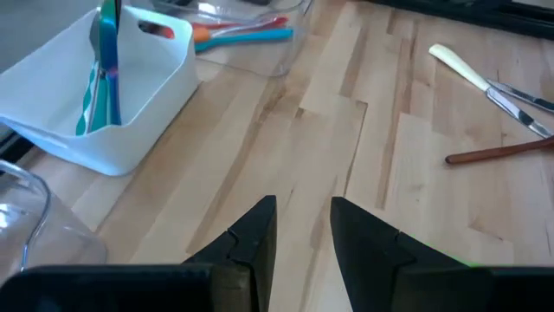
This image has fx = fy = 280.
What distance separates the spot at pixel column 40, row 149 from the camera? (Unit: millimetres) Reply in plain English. From the look of it, the spot at pixel column 40, row 149 is 326 mm from the camera.
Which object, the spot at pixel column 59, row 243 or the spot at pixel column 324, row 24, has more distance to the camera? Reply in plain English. Comparing the spot at pixel column 324, row 24 and the spot at pixel column 59, row 243, the more distant object is the spot at pixel column 324, row 24.
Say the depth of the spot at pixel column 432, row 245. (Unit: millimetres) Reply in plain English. The spot at pixel column 432, row 245 appears at a camera distance of 279 mm.
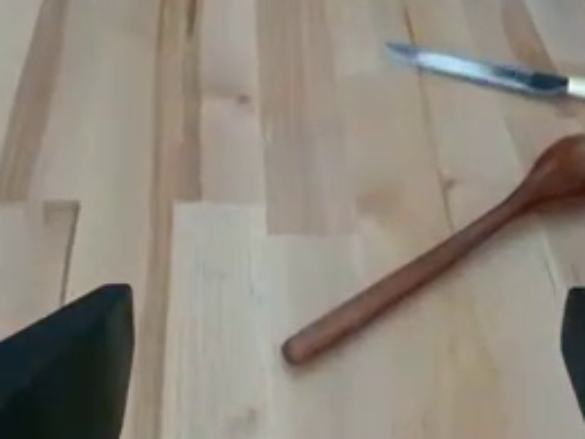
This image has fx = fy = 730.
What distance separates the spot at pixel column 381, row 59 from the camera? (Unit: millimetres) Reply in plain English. From the look of it, the spot at pixel column 381, row 59 is 426 mm from the camera.
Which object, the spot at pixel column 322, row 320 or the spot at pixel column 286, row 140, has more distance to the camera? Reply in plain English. Comparing the spot at pixel column 286, row 140 and the spot at pixel column 322, row 320, the more distant object is the spot at pixel column 286, row 140.
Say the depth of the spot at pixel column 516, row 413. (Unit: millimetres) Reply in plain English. The spot at pixel column 516, row 413 appears at a camera distance of 292 mm.
